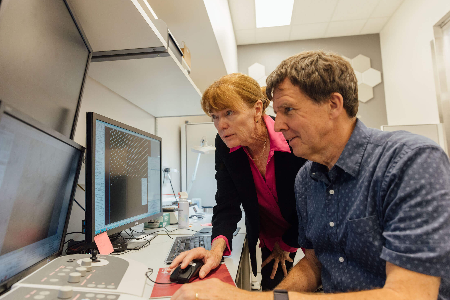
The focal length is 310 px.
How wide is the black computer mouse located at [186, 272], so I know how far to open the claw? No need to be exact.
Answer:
0.05 m.
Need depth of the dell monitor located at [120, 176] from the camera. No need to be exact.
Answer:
1.15 m.
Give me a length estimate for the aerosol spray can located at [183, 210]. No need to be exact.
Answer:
0.19 m.
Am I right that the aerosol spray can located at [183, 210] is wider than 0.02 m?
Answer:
Yes.
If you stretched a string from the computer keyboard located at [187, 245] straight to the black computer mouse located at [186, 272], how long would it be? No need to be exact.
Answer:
0.29 m.
